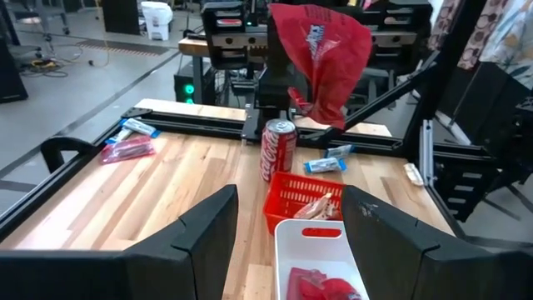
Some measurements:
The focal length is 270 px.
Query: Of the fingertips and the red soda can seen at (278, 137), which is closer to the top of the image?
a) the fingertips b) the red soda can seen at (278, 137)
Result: b) the red soda can seen at (278, 137)
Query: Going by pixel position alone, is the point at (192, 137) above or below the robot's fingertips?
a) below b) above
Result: b) above
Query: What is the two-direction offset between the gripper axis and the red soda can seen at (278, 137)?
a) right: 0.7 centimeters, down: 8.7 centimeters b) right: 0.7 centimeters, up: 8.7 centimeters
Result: a) right: 0.7 centimeters, down: 8.7 centimeters
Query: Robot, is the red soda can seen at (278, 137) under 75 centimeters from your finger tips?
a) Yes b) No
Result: a) Yes
